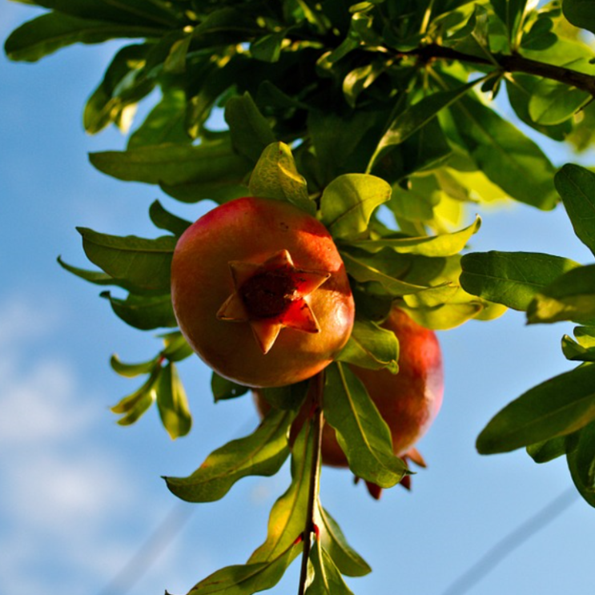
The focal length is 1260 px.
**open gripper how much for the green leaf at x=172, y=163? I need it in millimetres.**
approx. 19 mm

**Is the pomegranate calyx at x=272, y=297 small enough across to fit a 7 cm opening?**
yes

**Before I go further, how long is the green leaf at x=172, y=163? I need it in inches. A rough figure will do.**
approx. 3 in

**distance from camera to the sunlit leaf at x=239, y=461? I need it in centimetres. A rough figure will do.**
approx. 55 cm

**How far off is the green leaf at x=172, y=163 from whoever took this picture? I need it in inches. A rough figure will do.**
approx. 23 in

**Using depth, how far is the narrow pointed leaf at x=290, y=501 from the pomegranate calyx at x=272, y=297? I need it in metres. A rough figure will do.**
approx. 0.13 m

